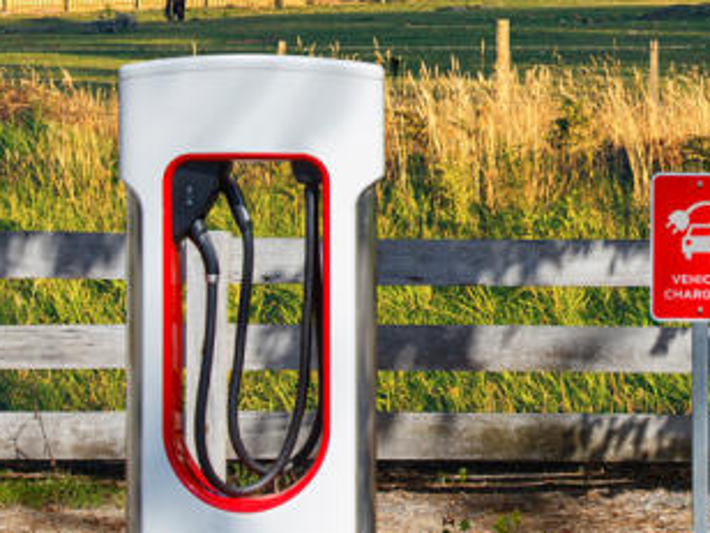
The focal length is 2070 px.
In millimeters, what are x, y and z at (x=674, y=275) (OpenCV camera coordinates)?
(1130, 36, 7282)

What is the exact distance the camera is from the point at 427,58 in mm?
39960

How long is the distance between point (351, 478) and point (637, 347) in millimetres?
2182

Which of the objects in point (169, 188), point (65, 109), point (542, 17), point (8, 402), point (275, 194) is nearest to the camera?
point (169, 188)

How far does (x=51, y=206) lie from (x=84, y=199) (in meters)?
0.27

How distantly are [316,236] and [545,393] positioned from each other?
13.7ft

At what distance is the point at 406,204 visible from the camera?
646 inches

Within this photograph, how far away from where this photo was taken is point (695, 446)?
7263mm

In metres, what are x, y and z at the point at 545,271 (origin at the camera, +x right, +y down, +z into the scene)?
(0.85, 0.02, 9.23)

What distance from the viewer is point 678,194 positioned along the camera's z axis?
730cm

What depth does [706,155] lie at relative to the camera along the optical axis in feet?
53.8

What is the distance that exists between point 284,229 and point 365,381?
7.94 metres

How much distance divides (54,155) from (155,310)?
11.8 metres

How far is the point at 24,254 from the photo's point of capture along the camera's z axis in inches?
373

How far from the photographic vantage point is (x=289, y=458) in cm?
773

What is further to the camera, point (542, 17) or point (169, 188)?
point (542, 17)

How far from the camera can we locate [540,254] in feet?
30.2

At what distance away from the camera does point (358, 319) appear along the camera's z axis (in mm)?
7397

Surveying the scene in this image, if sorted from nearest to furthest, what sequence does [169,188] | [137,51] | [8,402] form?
[169,188], [8,402], [137,51]

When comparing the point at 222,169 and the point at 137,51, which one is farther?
the point at 137,51

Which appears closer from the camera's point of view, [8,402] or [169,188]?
[169,188]

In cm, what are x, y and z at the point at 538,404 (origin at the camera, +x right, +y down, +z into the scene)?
(101, 77, 1147)

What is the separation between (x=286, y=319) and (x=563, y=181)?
4.22 m
